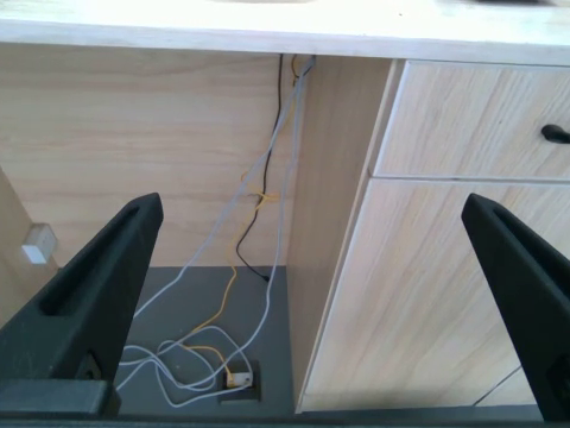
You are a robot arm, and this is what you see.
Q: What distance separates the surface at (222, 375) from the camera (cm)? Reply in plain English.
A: The camera is separated from the surface at (222, 375) by 102.4 cm.
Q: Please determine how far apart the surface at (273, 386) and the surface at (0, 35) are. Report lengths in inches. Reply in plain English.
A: The real-world distance between the surface at (273, 386) and the surface at (0, 35) is approximately 37.0 in.
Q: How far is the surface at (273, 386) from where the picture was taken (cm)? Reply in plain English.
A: The distance between the lens and the surface at (273, 386) is 102.0 cm.
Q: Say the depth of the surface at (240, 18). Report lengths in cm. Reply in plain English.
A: The depth of the surface at (240, 18) is 34.1 cm.
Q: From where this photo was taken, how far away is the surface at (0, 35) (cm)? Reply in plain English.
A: The surface at (0, 35) lies at roughly 32.7 cm from the camera.
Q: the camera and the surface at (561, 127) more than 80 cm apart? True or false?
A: False
